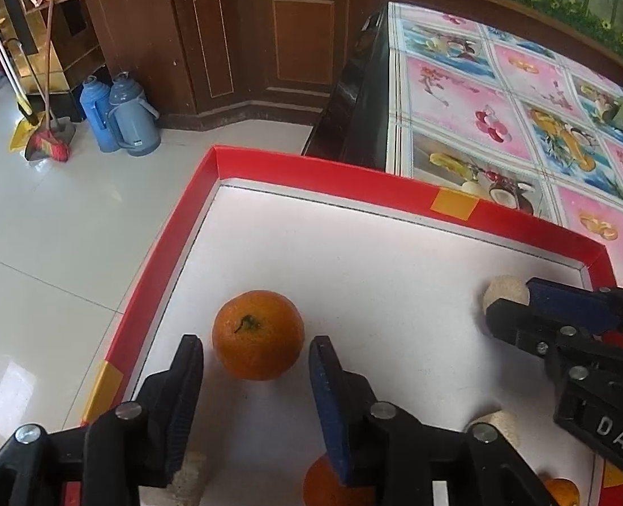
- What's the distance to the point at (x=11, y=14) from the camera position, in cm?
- 93.1 centimetres
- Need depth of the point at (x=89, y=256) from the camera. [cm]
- 105.8 centimetres
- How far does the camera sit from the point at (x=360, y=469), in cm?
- 6.5 centimetres
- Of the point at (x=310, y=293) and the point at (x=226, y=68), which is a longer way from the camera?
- the point at (x=226, y=68)
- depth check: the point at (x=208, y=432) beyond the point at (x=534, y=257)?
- no
